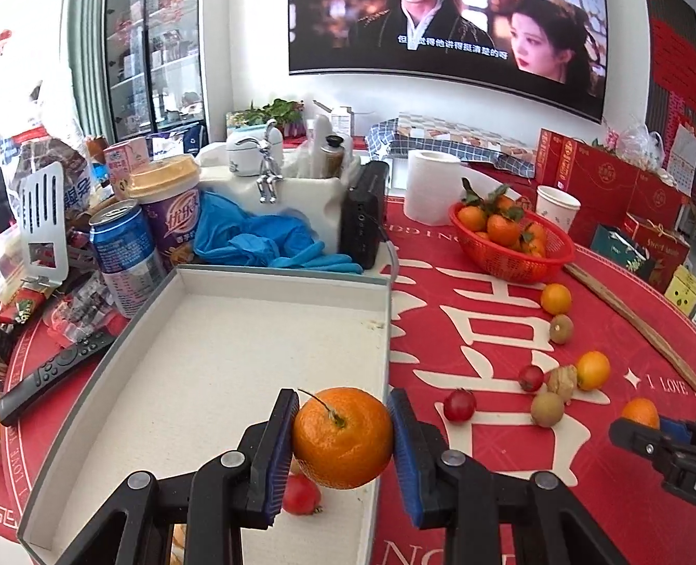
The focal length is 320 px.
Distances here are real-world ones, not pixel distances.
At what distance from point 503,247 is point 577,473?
0.732ft

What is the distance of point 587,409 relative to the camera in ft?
0.637

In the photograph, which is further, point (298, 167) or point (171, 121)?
point (171, 121)

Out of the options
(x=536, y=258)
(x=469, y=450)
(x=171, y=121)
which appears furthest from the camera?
(x=171, y=121)

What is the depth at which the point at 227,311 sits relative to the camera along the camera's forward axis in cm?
28.0

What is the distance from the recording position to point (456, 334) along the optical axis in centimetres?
26.9

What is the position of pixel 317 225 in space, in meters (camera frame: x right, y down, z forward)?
(-0.031, -0.058, 0.321)

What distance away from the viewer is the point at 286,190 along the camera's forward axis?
0.306 metres

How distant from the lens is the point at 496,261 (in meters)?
0.321

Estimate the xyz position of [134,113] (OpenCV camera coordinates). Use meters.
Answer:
(-1.538, -1.301, 1.727)

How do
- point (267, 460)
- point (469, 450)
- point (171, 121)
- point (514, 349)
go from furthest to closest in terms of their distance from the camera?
point (171, 121) → point (514, 349) → point (469, 450) → point (267, 460)

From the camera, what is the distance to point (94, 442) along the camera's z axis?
15.8 centimetres

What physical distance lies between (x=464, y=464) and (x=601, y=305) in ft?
1.247

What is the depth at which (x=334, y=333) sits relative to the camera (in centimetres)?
26.0

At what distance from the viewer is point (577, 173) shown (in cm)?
109.3

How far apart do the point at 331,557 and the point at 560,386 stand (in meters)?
0.200

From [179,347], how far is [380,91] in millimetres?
1830

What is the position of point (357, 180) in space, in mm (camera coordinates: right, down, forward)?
(11, -112, 339)

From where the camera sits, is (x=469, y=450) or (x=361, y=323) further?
(x=361, y=323)

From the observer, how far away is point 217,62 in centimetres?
152.5

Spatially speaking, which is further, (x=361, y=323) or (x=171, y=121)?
(x=171, y=121)

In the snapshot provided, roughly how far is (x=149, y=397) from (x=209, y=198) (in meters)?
0.208

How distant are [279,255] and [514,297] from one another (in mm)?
254
